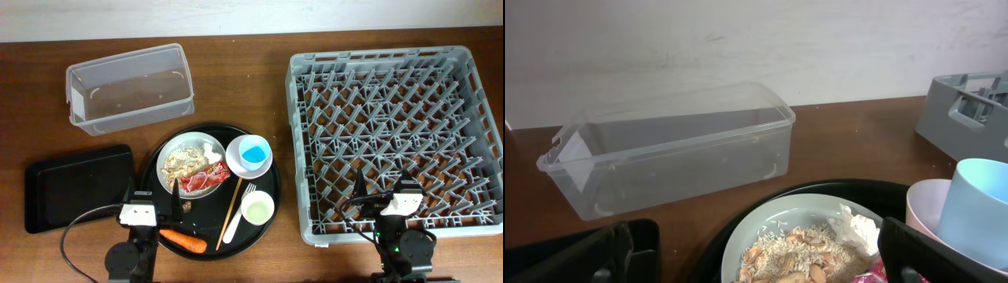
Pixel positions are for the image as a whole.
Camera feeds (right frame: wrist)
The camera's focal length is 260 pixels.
- Distance between end-effector fingertips and the plate located at (764, 224)? Give it in centimetres. Number only.
= 21.3
